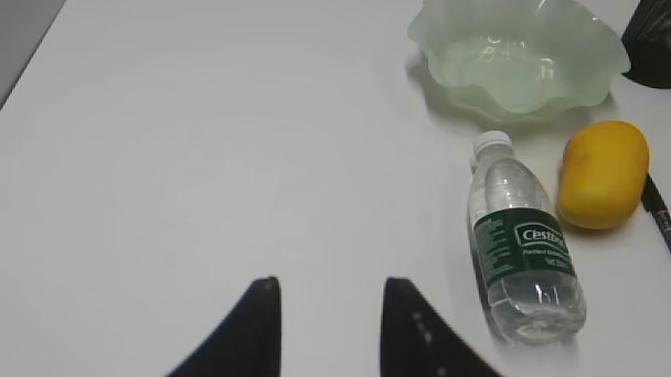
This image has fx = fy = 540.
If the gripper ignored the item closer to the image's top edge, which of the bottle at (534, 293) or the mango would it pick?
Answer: the bottle
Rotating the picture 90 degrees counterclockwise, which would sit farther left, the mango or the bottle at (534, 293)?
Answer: the mango
